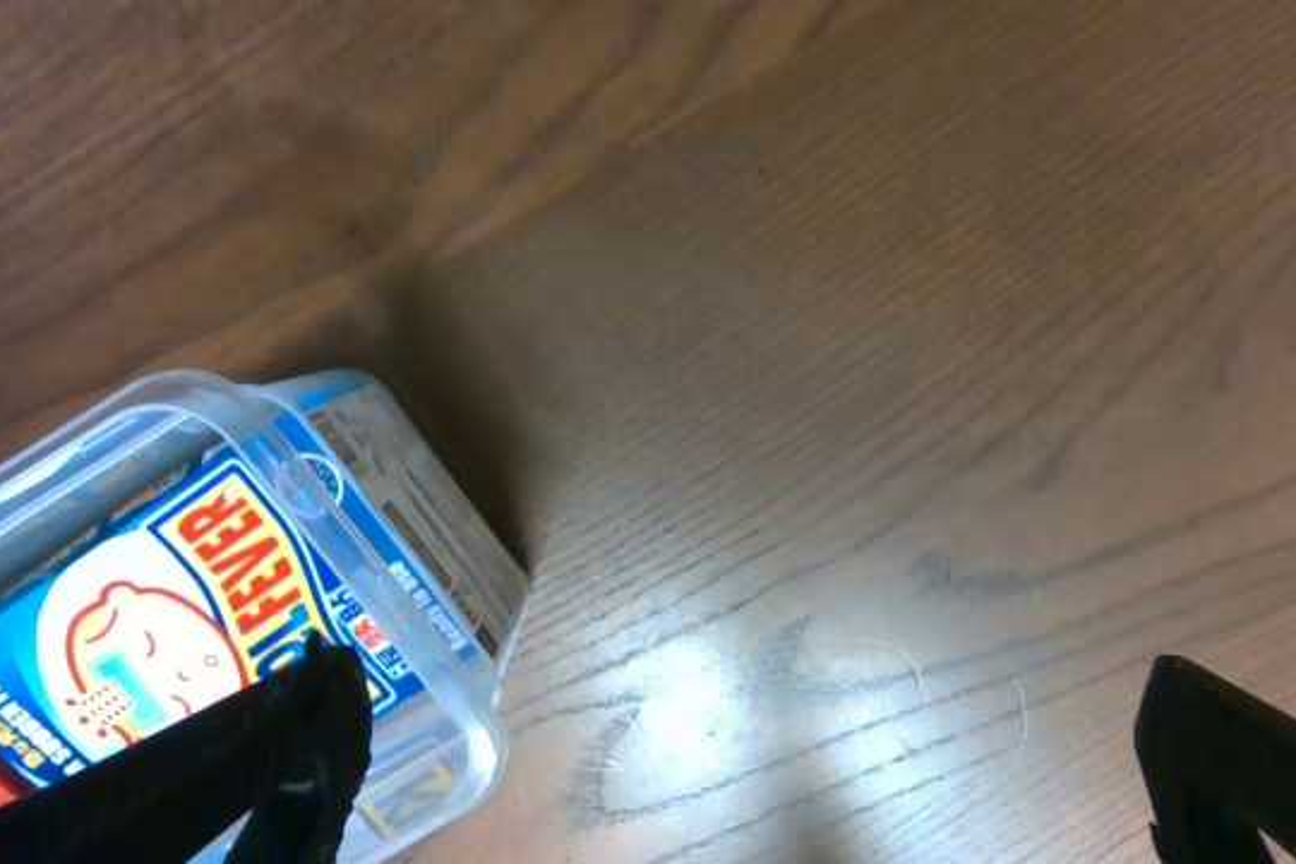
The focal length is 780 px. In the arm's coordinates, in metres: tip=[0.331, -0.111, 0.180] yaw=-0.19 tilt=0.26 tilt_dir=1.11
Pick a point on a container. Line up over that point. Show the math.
Container: at (234, 517)
Where the gripper would land: (717, 429)
Offset right in the picture ≈ -0.144 m
Offset up in the picture ≈ -0.015 m
Picture right, in the arm's axes = (cos(yaw), sin(yaw)) = (cos(-0.19), sin(-0.19)) = (0.982, -0.189)
Picture up, in the arm's axes = (-sin(yaw), cos(yaw)) = (0.189, 0.982)
Move = offset right · picture right + offset up · picture up = -0.144 · (0.982, -0.189) + (-0.015) · (0.189, 0.982) = (-0.144, 0.012) m
Target = tip + move = (0.331, -0.111) + (-0.144, 0.012) = (0.187, -0.099) m
Distance to move = √((-0.144)² + 0.012²) = 0.144 m
Lined up to begin with (within 0.02 m)? 0.144 ≥ 0.02, so no
